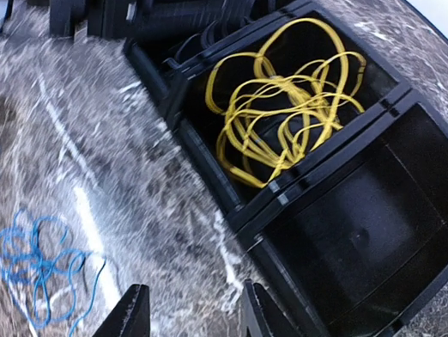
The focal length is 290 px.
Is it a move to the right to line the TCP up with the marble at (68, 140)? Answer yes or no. No.
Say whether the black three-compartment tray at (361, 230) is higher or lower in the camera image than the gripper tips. Higher.
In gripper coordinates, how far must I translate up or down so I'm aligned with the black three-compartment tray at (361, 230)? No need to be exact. Down by 0.07 meters.
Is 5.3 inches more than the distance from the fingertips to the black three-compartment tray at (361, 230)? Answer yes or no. No.
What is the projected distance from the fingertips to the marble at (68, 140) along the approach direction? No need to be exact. 0.24 meters.
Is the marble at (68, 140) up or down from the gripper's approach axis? Down.
